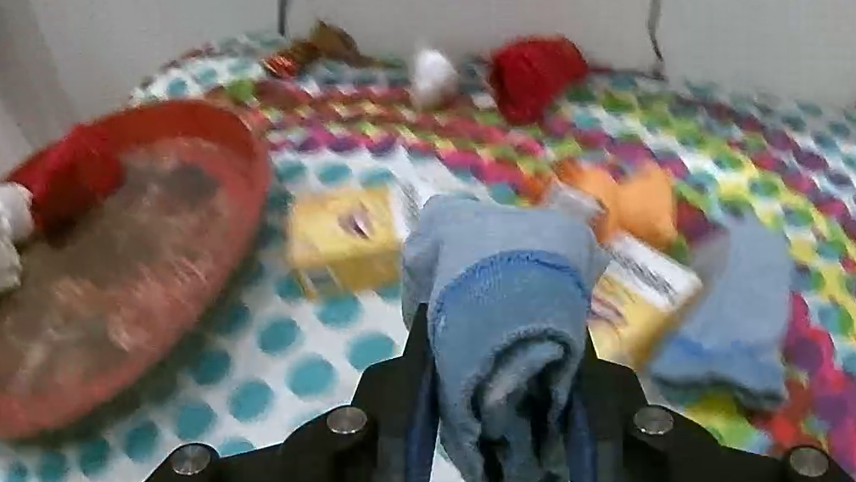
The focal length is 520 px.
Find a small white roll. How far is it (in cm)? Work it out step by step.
Pixel: (434, 75)
Edge pixels: (434, 48), (434, 107)
Span in the image = 107 - 48 = 59 px
Physical span ≈ 4.8 cm
Distance from the camera = focal length × physical span / span in the image = 520 × 4.8 / 59 = 42.3 cm
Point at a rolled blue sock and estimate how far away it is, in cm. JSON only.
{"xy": [501, 316], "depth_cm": 8.8}
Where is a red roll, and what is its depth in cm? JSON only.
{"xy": [535, 75], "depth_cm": 37.7}
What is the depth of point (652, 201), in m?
0.261
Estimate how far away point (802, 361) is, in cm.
22.3
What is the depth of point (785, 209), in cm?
31.2
